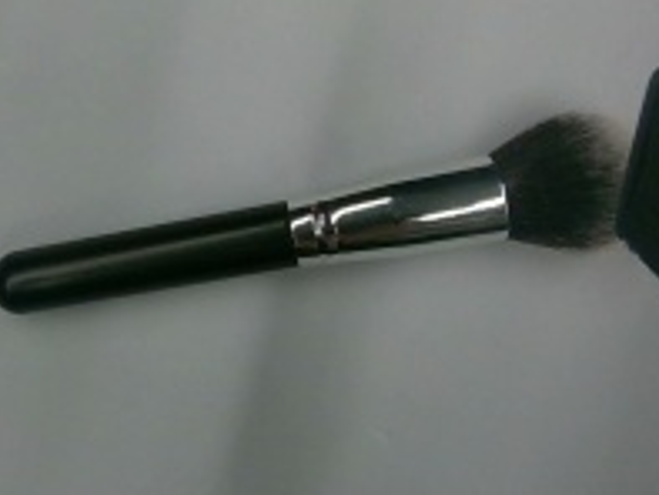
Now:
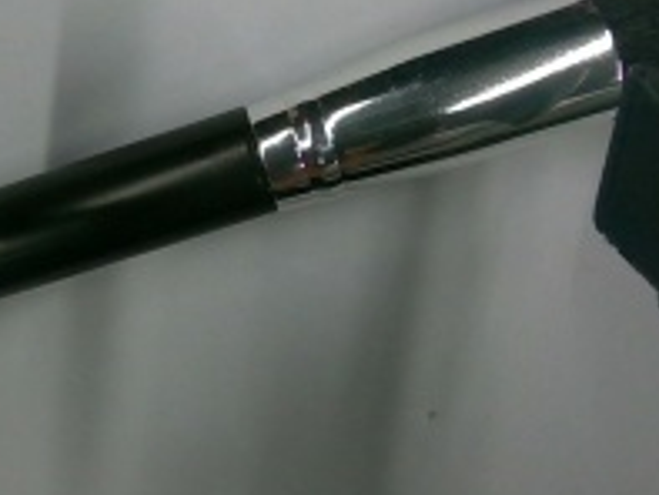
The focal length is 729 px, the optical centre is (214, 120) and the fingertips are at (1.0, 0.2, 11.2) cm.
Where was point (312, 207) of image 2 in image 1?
[322, 276]
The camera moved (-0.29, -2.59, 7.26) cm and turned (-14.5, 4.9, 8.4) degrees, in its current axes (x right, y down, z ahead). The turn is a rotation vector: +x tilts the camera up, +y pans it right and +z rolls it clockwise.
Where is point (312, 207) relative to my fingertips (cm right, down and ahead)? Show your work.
Match in image 1: (322, 276)
Lens distortion: small
With the camera's turn undone = (322, 276) rotated by (14.5, -4.9, -8.4) degrees = (265, 77)
Disparity in y = 77 - 207 = -130 px
Pixels from centre = 77 - 120 = -43 px
Depth = (focal length · move down - pixels from centre · move ahead) / disparity = (729 · (-2.59) - (-43) · 7.26) / (-130) = (-1888.11 - (-312.18)) / (-130) = -1575.93 / (-130) = 12.1 cm
Right of the camera = (x - centre x) · depth / focal length = (312 - 214) · 12.1 / 729 = 1.6 cm
Down from the camera = (y - centre y) · depth / focal length = (207 - 120) · 12.1 / 729 = 1.4 cm
Offset = (right, down, depth) - fingertips = (1.6, 1.4, 12.1) - (1.0, 0.2, 11.2) = (0.6, 1.2, 0.9) cm
Would closing now pinch that exact spot? maybe
